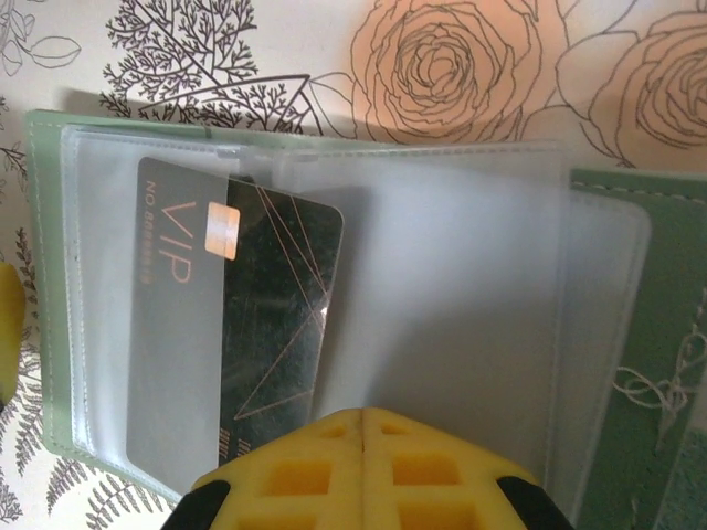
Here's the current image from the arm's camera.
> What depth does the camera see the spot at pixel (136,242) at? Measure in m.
0.10 m from the camera.
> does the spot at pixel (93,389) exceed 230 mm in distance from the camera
nope
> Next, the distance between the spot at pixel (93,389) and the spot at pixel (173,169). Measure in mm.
approx 71 mm
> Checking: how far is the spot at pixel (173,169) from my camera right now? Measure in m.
Its depth is about 0.10 m.
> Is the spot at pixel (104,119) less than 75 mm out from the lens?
nope
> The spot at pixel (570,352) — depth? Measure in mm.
About 77 mm.
